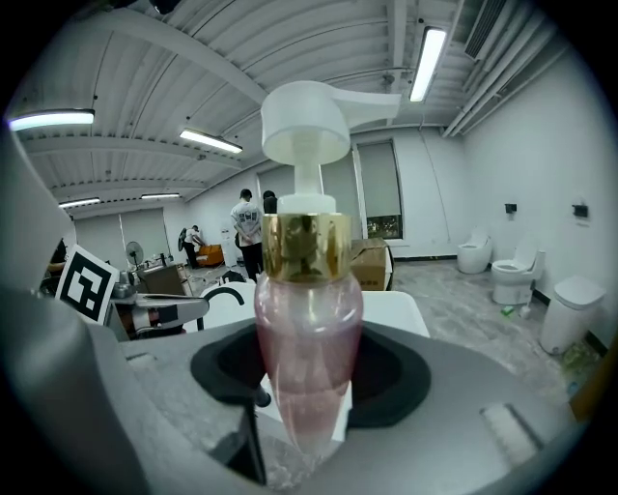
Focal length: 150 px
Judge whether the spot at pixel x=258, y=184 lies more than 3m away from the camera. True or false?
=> true
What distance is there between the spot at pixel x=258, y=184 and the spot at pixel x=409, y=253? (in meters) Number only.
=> 4.22
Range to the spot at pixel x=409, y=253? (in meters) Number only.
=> 2.78
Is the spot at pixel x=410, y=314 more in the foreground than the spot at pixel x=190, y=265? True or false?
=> true
